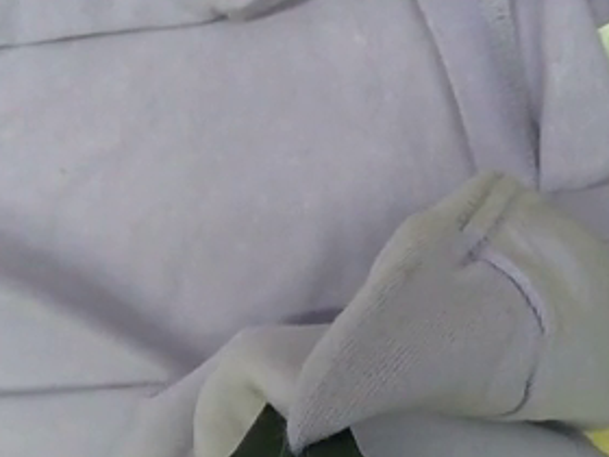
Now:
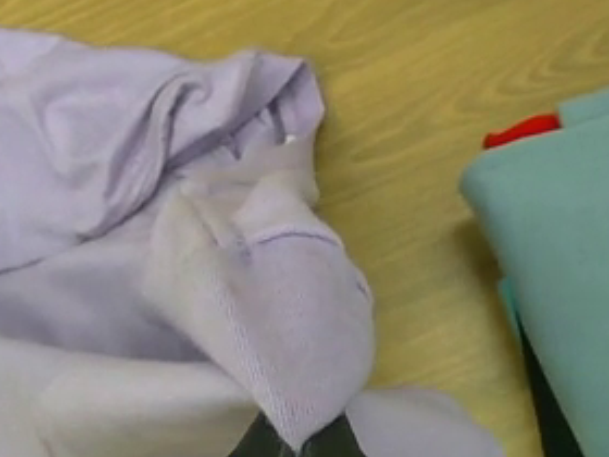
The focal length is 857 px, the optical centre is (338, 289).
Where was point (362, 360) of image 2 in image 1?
moved
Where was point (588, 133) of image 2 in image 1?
out of view
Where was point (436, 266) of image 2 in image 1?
out of view
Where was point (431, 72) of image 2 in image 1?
out of view
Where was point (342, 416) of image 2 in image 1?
on the gripper
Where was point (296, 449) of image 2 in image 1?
on the gripper
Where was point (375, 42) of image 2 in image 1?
out of view
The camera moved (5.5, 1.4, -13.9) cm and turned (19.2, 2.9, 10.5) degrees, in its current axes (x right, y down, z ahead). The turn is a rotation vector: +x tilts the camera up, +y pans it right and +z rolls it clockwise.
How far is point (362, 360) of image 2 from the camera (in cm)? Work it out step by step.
In image 1: it moved, so can't triangulate
Depth by eye ≈ 13.5 cm
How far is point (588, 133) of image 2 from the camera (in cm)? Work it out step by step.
In image 1: out of view, so can't triangulate
Depth by eye ≈ 33.2 cm
